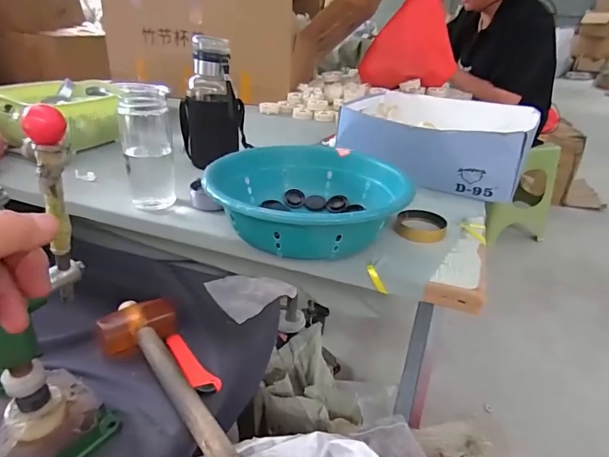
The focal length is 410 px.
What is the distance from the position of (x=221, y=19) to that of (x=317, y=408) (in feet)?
3.716

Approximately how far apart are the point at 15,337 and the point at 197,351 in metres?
0.243

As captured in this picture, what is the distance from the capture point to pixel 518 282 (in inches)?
70.16

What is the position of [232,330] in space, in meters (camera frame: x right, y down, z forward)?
(-0.116, 0.163, 0.658)

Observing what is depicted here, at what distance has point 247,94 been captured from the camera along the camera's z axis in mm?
1328

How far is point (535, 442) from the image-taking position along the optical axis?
1070mm

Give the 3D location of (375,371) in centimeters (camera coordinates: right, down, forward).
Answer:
(22.4, 45.4, 130.1)

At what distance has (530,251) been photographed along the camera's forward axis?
1.874 metres

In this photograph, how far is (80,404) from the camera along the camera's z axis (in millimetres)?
494

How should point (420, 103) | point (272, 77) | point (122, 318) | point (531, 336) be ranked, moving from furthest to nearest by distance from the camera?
point (531, 336) → point (272, 77) → point (420, 103) → point (122, 318)

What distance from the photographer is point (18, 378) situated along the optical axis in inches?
17.45

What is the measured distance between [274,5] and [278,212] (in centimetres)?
101.5

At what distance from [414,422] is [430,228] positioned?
410 millimetres

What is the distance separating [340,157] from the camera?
0.643 metres

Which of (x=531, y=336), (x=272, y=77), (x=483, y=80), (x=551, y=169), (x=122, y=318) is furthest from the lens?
(x=551, y=169)

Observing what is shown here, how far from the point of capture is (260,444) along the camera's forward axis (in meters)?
0.579

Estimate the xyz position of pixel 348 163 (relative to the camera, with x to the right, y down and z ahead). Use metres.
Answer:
(0.068, -0.101, 0.637)

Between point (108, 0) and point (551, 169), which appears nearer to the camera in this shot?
point (108, 0)

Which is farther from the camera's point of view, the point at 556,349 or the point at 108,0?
the point at 556,349

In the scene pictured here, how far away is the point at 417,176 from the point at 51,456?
0.651 m

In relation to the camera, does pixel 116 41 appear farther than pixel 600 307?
No

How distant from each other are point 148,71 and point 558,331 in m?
1.793

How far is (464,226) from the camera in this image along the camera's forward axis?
604mm
